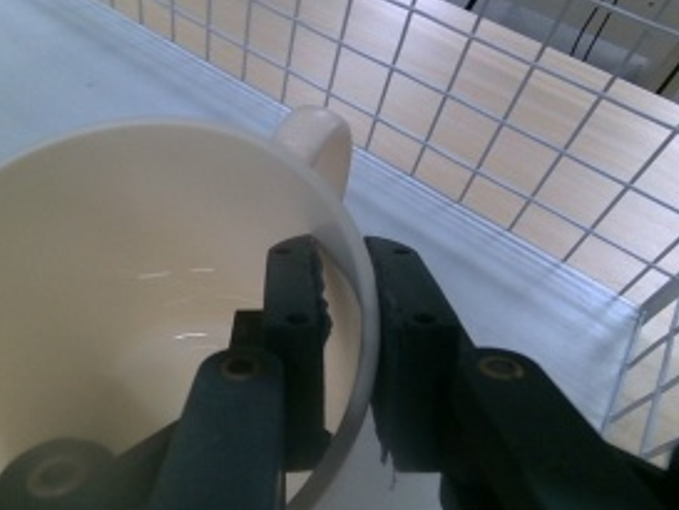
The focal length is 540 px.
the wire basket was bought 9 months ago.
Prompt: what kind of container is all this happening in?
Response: a wire basket with a pale bottom

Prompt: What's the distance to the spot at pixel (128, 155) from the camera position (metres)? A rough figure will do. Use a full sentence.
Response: The distance between the lens and the spot at pixel (128, 155) is 0.14m.

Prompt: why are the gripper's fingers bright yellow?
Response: they aren't yellow, the gripper's fingers are black or very dark.

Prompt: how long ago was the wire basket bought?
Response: 9 months ago

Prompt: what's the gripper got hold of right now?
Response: the rim of a cream cup

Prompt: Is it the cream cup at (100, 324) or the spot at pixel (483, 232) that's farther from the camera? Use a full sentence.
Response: Out of the cream cup at (100, 324) and the spot at pixel (483, 232), the one further from the camera is the spot at pixel (483, 232).

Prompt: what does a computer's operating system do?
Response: it manages the hardware and lets other programs run on the machine.

